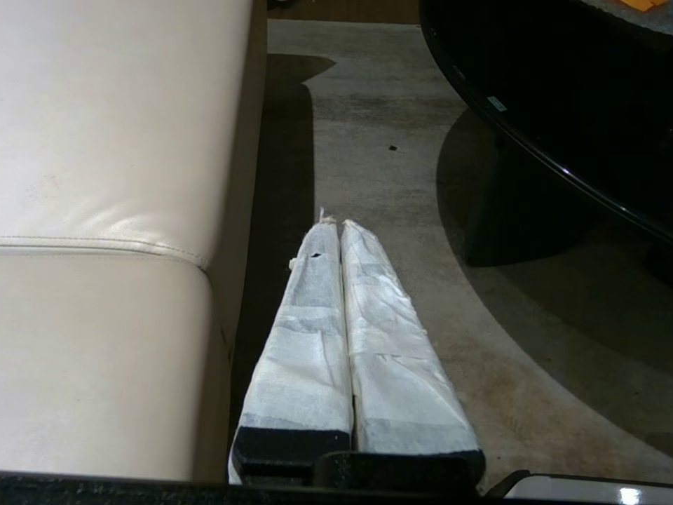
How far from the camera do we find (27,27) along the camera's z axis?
51.6cm

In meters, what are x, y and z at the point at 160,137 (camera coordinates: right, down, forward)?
(-0.173, -0.113, 0.434)

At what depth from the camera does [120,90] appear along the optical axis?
0.465 meters

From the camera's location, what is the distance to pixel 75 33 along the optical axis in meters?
0.516

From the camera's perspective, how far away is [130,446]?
26.5 centimetres

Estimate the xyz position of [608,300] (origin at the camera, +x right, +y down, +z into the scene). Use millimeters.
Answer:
(509, 91, 905)

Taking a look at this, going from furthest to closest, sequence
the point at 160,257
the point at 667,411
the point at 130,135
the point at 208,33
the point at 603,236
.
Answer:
1. the point at 603,236
2. the point at 667,411
3. the point at 208,33
4. the point at 130,135
5. the point at 160,257

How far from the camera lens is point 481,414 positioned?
0.749 meters

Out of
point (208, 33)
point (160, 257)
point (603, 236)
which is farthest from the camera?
point (603, 236)

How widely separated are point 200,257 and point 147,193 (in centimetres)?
7.8

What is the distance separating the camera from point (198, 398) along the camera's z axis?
30.4 centimetres

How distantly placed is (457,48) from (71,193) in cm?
47.4

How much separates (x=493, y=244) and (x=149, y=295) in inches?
26.51

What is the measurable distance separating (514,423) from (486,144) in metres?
0.662

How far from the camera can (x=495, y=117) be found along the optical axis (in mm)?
504

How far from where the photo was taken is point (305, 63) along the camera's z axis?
1305 mm

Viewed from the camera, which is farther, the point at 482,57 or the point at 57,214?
the point at 482,57

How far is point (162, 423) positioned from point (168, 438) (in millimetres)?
11

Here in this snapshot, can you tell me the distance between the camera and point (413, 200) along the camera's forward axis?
1.019 metres

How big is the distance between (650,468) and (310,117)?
3.164 ft

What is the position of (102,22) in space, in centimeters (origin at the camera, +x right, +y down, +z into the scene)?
(-28.6, -28.1, 53.5)

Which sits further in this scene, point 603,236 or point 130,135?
point 603,236

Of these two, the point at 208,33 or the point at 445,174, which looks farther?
the point at 445,174
